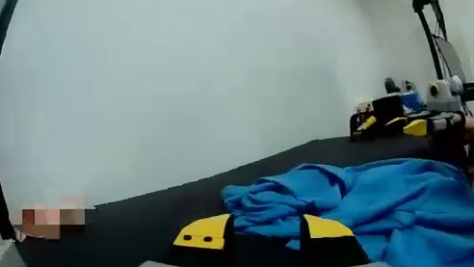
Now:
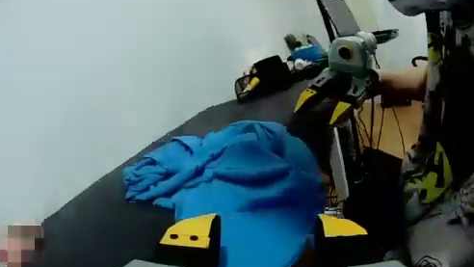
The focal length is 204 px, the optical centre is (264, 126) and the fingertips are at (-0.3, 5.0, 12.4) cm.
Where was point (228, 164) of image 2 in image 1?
[435, 207]
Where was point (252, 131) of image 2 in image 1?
[434, 171]
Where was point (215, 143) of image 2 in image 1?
[384, 178]
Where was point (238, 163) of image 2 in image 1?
[447, 206]
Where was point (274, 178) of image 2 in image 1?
out of view
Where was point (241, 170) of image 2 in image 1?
[452, 214]
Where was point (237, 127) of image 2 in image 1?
[410, 165]
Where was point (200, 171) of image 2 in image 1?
[386, 212]
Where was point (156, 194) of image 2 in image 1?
[291, 233]
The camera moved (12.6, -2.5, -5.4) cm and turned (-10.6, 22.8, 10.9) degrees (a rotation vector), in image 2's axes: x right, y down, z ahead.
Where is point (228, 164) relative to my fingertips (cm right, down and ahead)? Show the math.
Same point in image 1: (435, 207)
Lens distortion: too large to triangulate
Depth ≈ 21.3 cm
Right of the camera = (x - centre x) × depth / focal length = (228 - 264) × 21.3 / 204 = -3.8 cm
Down from the camera = (y - centre y) × depth / focal length = (164 - 126) × 21.3 / 204 = 4.0 cm
Offset = (right, down, depth) - fingertips = (-3.8, 4.0, 21.3) - (-0.3, 5.0, 12.4) = (-3.5, -1.0, 8.9) cm
Between the fingers? no
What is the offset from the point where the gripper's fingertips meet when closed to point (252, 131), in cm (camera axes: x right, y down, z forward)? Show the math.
Same point in image 1: (434, 171)
Lens distortion: too large to triangulate
Depth ≈ 26.6 cm
Right of the camera = (x - centre x) × depth / focal length = (252 - 264) × 26.6 / 204 = -1.6 cm
Down from the camera = (y - centre y) × depth / focal length = (131 - 126) × 26.6 / 204 = 0.7 cm
Offset = (right, down, depth) - fingertips = (-1.6, 0.7, 26.6) - (-0.3, 5.0, 12.4) = (-1.3, -4.3, 14.2) cm
Between the fingers? no
